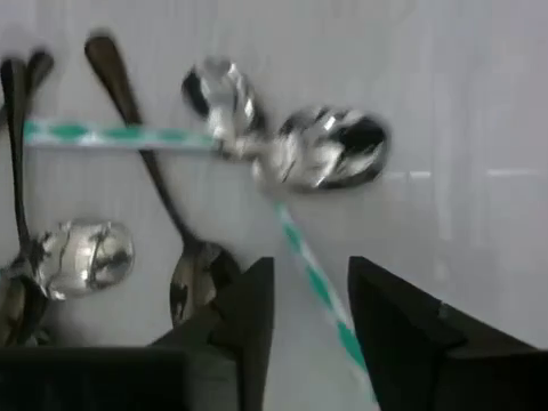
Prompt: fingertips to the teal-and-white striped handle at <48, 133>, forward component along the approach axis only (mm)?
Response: Approx. 110 millimeters.

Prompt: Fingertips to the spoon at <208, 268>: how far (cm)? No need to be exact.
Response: Approx. 8 centimeters.

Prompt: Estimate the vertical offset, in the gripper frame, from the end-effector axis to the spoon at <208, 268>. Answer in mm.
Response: Down: 31 millimeters.

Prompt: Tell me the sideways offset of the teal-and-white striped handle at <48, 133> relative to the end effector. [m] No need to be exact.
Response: Left: 0.14 meters.

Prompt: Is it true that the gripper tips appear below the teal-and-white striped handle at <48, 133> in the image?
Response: Yes.

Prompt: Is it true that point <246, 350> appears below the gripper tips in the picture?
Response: Yes.

